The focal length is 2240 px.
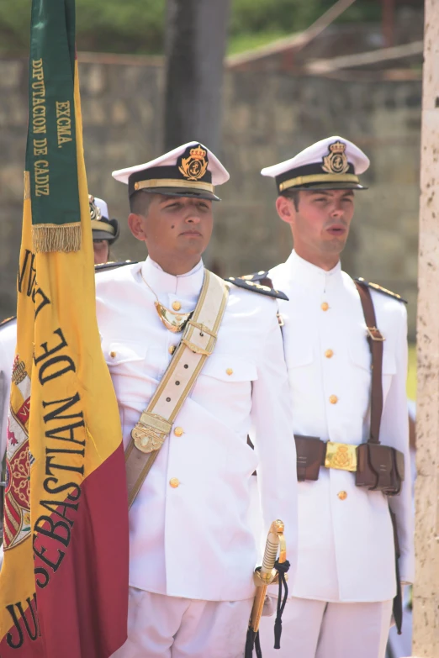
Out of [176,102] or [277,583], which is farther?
[176,102]

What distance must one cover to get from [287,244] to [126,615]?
71.2 ft

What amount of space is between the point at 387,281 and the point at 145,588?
22.5 m

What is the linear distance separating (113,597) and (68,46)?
5.05 feet

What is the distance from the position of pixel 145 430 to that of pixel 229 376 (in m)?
0.31

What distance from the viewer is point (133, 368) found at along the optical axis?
20.9 feet

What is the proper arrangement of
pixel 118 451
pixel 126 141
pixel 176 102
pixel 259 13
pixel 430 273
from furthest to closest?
pixel 259 13 → pixel 126 141 → pixel 176 102 → pixel 430 273 → pixel 118 451

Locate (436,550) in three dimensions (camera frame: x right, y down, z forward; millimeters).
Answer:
(705, 720, 7254)

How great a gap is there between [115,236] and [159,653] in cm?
353

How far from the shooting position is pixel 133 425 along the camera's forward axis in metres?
6.34

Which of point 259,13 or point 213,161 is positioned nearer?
point 213,161

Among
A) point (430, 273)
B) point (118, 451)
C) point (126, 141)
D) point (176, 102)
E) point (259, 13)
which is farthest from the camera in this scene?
point (259, 13)

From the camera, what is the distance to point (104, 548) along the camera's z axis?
19.5 feet

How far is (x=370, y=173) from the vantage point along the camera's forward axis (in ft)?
92.6

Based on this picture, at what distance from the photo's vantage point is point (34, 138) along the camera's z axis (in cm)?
624

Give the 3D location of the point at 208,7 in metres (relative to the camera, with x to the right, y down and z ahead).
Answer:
(-0.07, -2.24, 15.58)

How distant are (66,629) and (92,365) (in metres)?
0.74

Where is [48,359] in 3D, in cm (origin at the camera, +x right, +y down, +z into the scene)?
(-47, 8, 621)

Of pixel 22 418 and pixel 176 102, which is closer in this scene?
pixel 22 418

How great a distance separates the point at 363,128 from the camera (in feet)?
92.0

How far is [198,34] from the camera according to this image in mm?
15680

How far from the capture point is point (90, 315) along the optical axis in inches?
243

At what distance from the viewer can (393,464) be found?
7.86 meters
